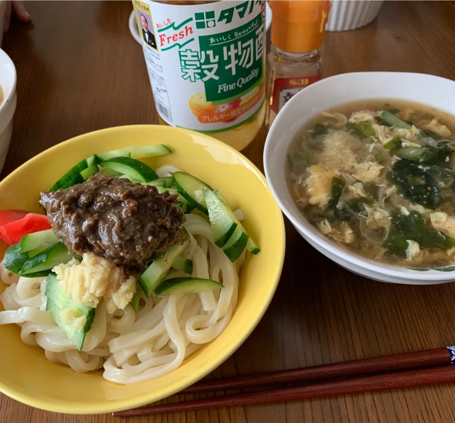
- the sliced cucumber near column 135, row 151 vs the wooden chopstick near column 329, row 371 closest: wooden chopstick
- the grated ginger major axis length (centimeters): 4.6
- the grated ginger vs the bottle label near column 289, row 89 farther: bottle label
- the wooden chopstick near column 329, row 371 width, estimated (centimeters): 0.6
